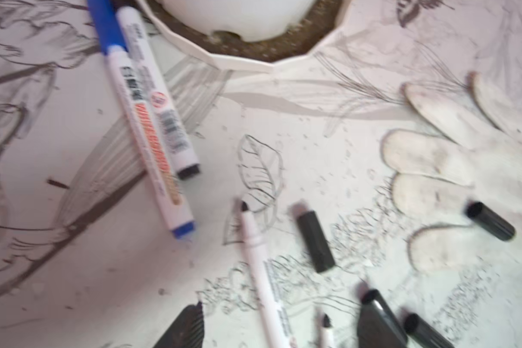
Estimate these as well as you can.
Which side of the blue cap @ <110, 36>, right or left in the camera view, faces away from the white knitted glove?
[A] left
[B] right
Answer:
[A]
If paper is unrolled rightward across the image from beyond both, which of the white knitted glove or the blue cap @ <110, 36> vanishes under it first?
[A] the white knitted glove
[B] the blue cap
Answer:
[B]
